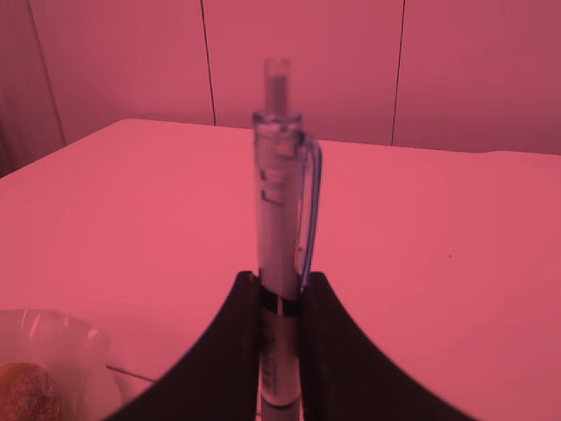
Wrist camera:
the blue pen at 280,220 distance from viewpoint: 98 mm
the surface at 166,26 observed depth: 959 mm
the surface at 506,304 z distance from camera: 425 mm
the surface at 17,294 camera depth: 473 mm
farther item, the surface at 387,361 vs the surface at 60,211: The surface at 60,211
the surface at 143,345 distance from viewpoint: 398 mm
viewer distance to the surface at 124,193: 680 mm
